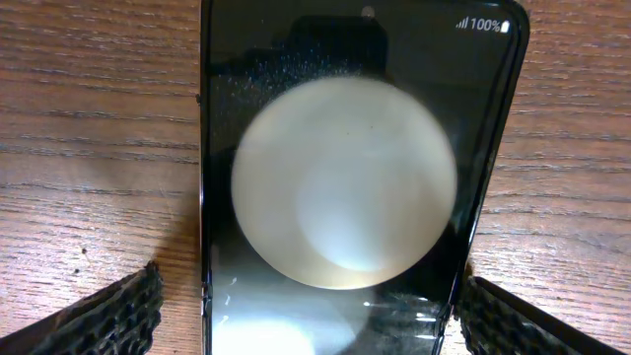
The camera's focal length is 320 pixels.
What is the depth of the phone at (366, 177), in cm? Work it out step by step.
Physical size ≈ 7.5 cm
Endpoints: (201, 177), (488, 177)
Apparent size = 488 - 201 = 287 px
Depth = focal length * physical size / apparent size = 320 * 7.5 / 287 = 8.4 cm
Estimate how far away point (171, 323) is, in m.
0.102
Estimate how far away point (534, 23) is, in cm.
7.6
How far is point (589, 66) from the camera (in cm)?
7.9
